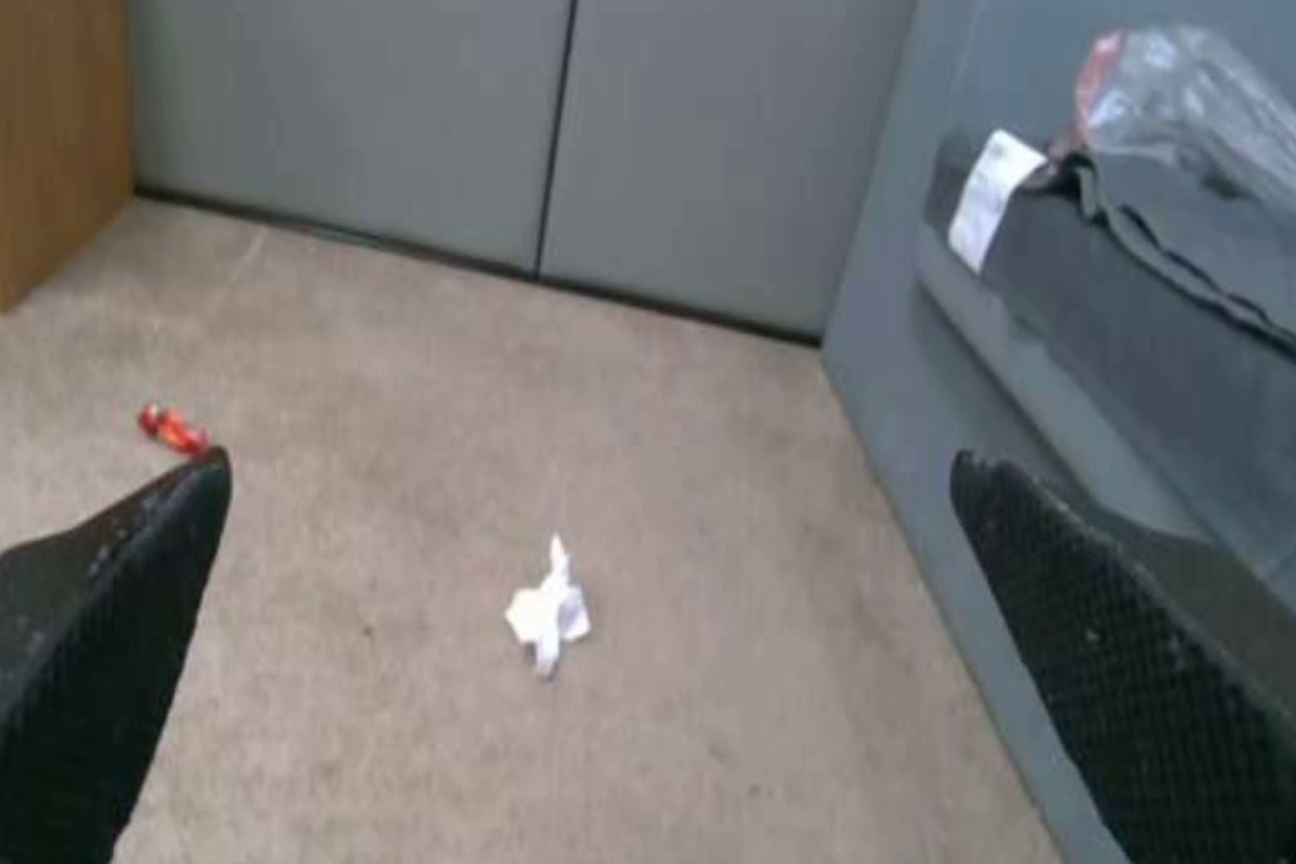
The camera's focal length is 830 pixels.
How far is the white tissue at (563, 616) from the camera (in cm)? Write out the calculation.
Physical span ~ 5.5 cm
Edges: (522, 589), (587, 632)
Span in the image = sqrt((587 - 522)**2 + (632 - 589)**2) = 78 px
Depth = focal length * physical span / span in the image = 830 * 5.5 / 78 = 58.5 cm
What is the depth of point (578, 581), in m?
0.66
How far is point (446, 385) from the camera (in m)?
0.84
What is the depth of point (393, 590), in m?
0.62
